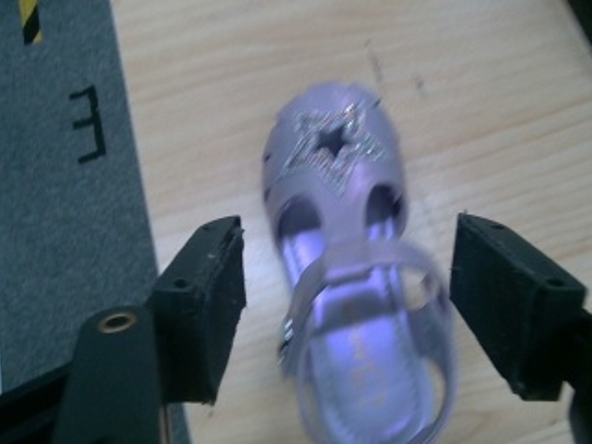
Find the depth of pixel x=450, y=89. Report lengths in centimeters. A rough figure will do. 22 cm
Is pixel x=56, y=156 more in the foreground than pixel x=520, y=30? Nope
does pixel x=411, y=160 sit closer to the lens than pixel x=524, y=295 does Nope
